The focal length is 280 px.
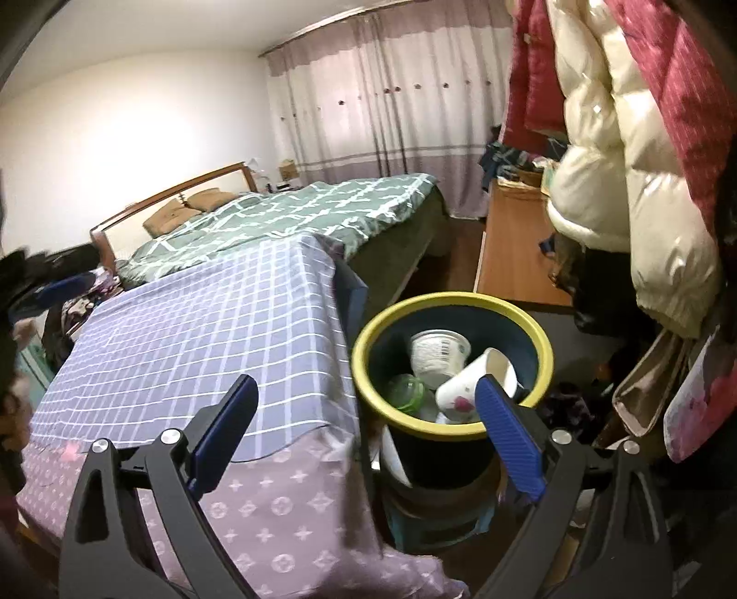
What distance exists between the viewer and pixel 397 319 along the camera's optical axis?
1.311 ft

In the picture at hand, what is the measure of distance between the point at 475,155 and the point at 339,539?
2990 millimetres

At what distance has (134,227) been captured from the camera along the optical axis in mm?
1798

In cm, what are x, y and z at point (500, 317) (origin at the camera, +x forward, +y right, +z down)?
(36.5, 18.8, 2.3)

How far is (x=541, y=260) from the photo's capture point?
695 mm

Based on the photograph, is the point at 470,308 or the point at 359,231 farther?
the point at 359,231

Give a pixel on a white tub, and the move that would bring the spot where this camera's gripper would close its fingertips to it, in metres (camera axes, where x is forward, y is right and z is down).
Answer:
(438,355), offset (0.235, 0.095, 0.036)

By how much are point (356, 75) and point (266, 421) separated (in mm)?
3388

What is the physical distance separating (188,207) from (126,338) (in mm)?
2458

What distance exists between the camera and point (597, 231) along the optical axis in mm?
242

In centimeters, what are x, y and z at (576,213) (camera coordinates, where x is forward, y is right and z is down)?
(26.6, 26.1, -10.8)

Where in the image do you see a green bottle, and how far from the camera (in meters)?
(408, 392), 0.358 meters

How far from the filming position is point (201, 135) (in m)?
2.275

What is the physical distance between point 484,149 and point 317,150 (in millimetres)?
1945

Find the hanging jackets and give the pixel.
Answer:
(622,152)

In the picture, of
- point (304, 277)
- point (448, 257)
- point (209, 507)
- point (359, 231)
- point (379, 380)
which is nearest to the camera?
point (209, 507)

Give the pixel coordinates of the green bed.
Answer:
[300, 212]

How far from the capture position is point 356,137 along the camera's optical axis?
2.819m

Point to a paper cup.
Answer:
(471, 382)

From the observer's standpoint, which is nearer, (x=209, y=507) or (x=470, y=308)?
(x=209, y=507)

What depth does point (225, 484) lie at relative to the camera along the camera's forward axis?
0.158 metres

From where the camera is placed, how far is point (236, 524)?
0.427 feet

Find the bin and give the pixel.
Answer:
(544, 350)
